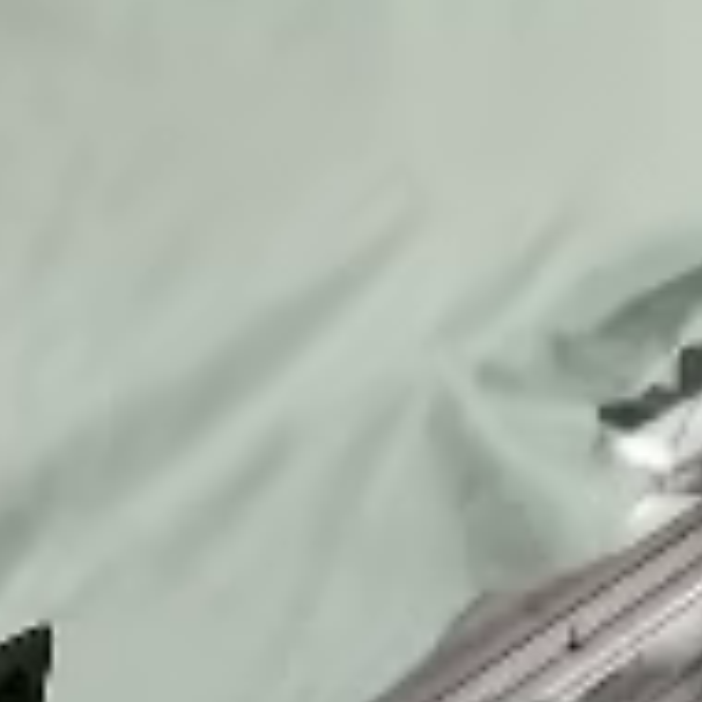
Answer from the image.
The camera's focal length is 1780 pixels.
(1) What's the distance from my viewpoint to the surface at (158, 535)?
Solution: Maybe 37.4 centimeters.
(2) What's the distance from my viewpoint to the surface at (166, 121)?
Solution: Maybe 30.1 centimeters.
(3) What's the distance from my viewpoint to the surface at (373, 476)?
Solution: Maybe 42.5 centimeters.
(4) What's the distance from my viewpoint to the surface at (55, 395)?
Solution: Maybe 32.4 centimeters.
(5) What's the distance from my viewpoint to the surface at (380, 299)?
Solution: Maybe 38.1 centimeters.
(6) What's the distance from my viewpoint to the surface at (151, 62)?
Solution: Maybe 28.9 centimeters.
